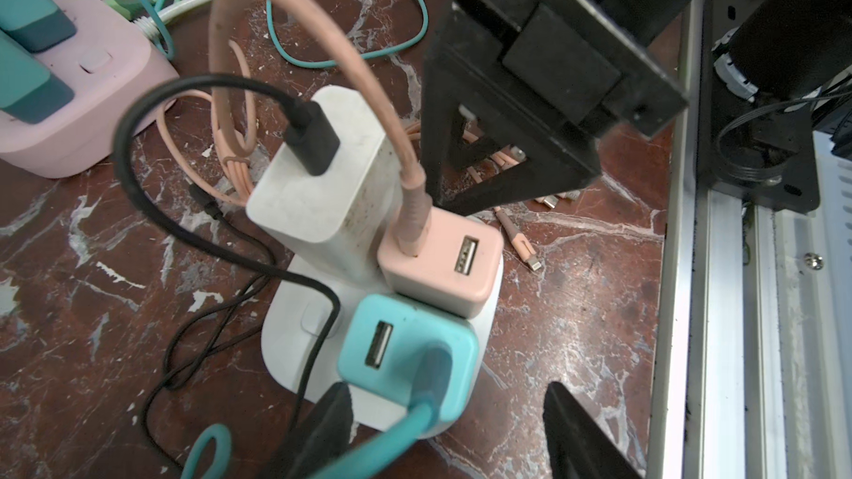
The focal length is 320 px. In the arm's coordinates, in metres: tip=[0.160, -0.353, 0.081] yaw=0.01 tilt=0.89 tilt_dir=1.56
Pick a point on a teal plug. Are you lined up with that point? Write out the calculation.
Teal plug: at (409, 349)
Going straight down, the gripper lands at: (445, 402)
Gap right in the image ≈ -0.011 m
Gap up in the image ≈ 0.013 m
Image right, in the arm's axes = (cos(yaw), sin(yaw)) = (cos(0.01), sin(0.01)) = (1.000, 0.010)
Image up, in the arm's axes = (-sin(yaw), cos(yaw)) = (-0.010, 1.000)
Move = gap right × image right + gap up × image up = -0.011 × (1.000, 0.010) + 0.013 × (-0.010, 1.000) = (-0.011, 0.013) m
Target = tip + move = (0.160, -0.353) + (-0.011, 0.013) = (0.149, -0.340) m
Distance to move = √((-0.011)² + 0.013²) = 0.017 m
Lined up (within 0.02 m)? 0.017 < 0.02, so yes
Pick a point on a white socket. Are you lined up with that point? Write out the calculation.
White socket: at (287, 330)
Going straight down, the gripper lands at: (445, 402)
Gap right in the image ≈ -0.068 m
Gap up in the image ≈ 0.024 m
Image right, in the arm's axes = (cos(yaw), sin(yaw)) = (cos(0.01), sin(0.01)) = (1.000, 0.010)
Image up, in the arm's axes = (-sin(yaw), cos(yaw)) = (-0.010, 1.000)
Move = gap right × image right + gap up × image up = -0.068 × (1.000, 0.010) + 0.024 × (-0.010, 1.000) = (-0.068, 0.023) m
Target = tip + move = (0.160, -0.353) + (-0.068, 0.023) = (0.092, -0.330) m
Distance to move = √((-0.068)² + 0.023²) = 0.072 m
Lined up (within 0.02 m)? 0.072 ≥ 0.02, so no
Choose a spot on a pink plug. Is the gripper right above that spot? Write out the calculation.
Pink plug: at (439, 262)
Going straight down, the gripper lands at: (445, 402)
Gap right in the image ≈ -0.003 m
Gap up in the image ≈ 0.039 m
Image right, in the arm's axes = (cos(yaw), sin(yaw)) = (cos(0.01), sin(0.01)) = (1.000, 0.010)
Image up, in the arm's axes = (-sin(yaw), cos(yaw)) = (-0.010, 1.000)
Move = gap right × image right + gap up × image up = -0.003 × (1.000, 0.010) + 0.039 × (-0.010, 1.000) = (-0.003, 0.039) m
Target = tip + move = (0.160, -0.353) + (-0.003, 0.039) = (0.157, -0.314) m
Distance to move = √((-0.003)² + 0.039²) = 0.039 m
Lined up (within 0.02 m)? 0.039 ≥ 0.02, so no
